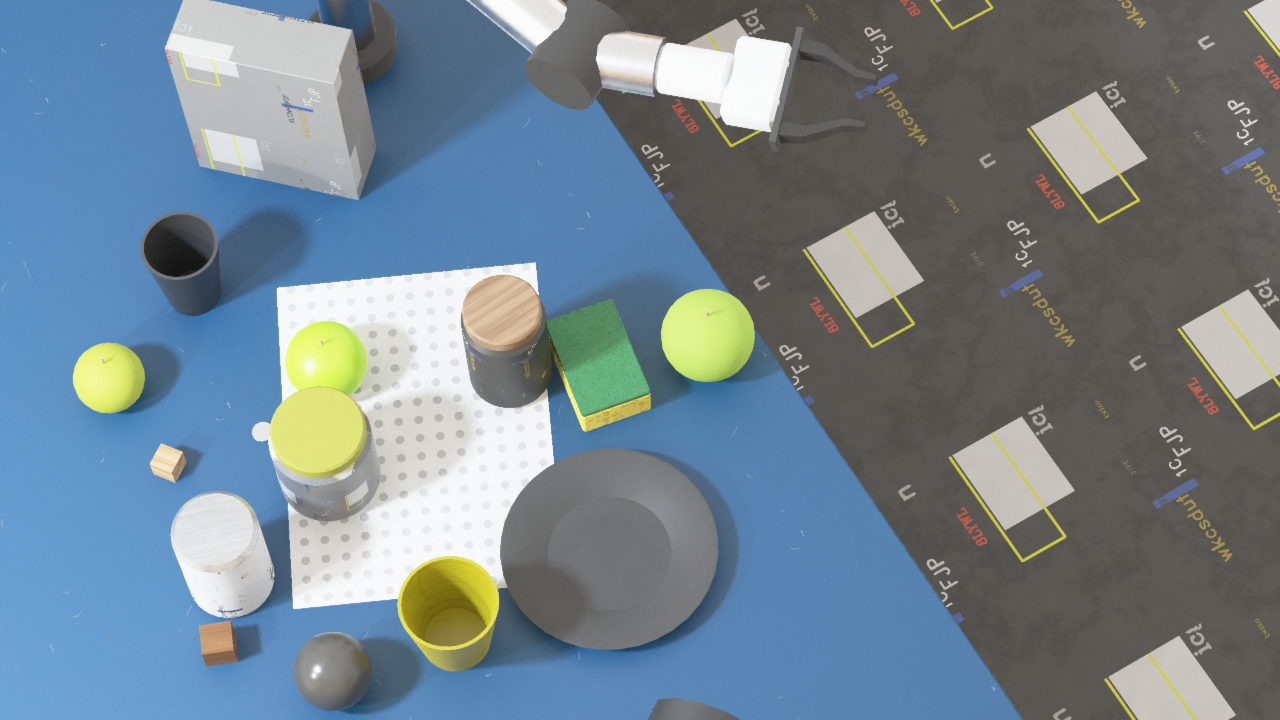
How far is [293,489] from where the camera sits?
2.848m

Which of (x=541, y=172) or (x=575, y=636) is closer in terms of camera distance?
(x=575, y=636)

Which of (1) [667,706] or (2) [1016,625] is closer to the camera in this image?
(1) [667,706]

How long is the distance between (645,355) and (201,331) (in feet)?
1.314

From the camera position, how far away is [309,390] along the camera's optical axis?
2.841 m

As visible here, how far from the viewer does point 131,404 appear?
2932 millimetres

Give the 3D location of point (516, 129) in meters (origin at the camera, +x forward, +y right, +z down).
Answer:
(3.069, -0.114, -0.213)

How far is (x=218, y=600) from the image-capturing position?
2.820 metres

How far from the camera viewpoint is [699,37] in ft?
12.557

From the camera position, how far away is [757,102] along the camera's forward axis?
268.2cm

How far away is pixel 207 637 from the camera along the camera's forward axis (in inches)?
111.15

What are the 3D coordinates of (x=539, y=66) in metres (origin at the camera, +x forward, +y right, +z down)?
(2.711, -0.082, -0.240)

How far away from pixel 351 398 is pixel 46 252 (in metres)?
0.374

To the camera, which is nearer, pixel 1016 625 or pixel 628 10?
pixel 1016 625

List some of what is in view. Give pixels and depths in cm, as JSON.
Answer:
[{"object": "cube", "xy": [218, 643], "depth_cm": 282.1}, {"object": "jar", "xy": [506, 341], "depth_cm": 282.9}]

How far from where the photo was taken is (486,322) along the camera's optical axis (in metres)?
2.838

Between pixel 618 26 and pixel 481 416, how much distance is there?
409 mm

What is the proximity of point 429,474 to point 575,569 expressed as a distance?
0.524 ft
